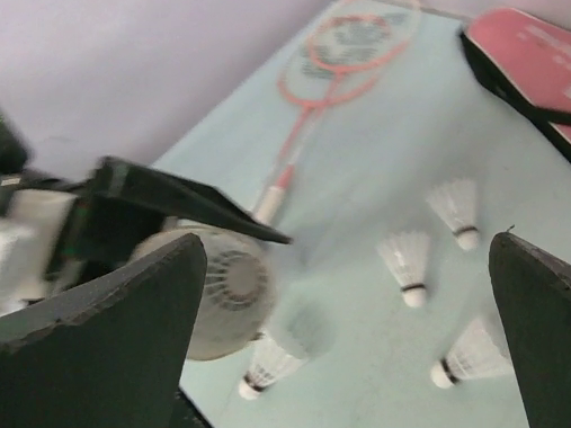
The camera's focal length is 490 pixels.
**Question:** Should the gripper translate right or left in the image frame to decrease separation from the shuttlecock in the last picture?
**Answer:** Right.

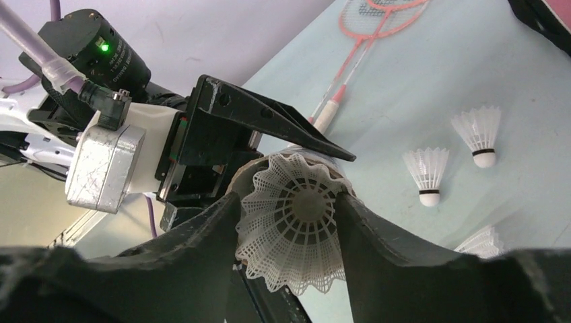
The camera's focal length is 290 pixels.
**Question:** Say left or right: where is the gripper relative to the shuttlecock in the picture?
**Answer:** Left.

